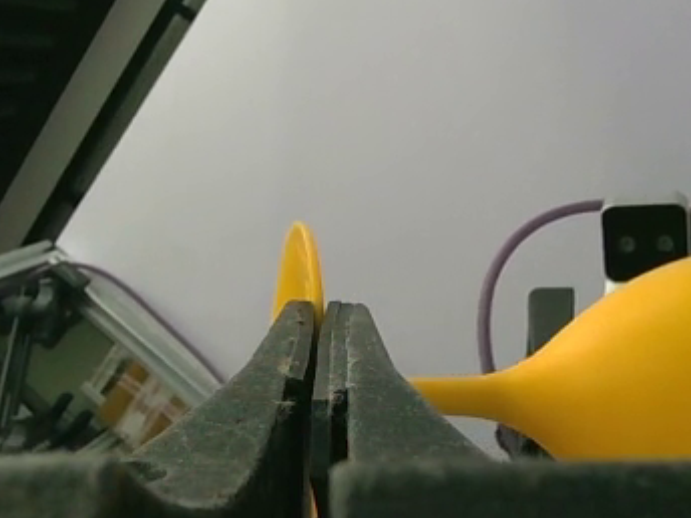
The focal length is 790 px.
Out of pixel <53, 143> and pixel <250, 474>, closest to the camera is pixel <250, 474>.
Pixel <408, 454> and pixel <631, 187> are 783 mm apart.
Of pixel <631, 187> and pixel <533, 414>, the camera is farther from pixel <631, 187>.
From where the picture was taken, pixel <563, 99> is about 803 mm away.
The z-distance from the camera to pixel <408, 454> is 78 mm.
